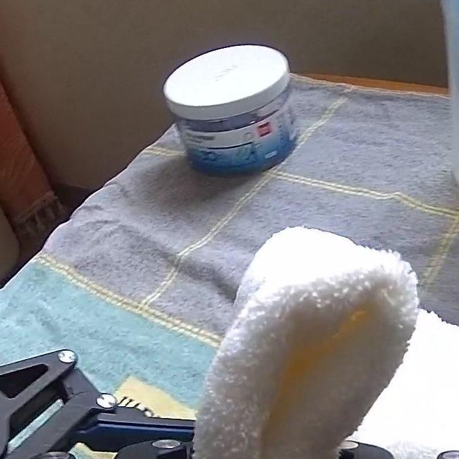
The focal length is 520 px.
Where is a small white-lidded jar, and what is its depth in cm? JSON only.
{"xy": [230, 96], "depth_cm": 36.2}
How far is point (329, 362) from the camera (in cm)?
8.8
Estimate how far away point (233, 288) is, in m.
0.321
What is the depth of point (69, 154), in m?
1.248
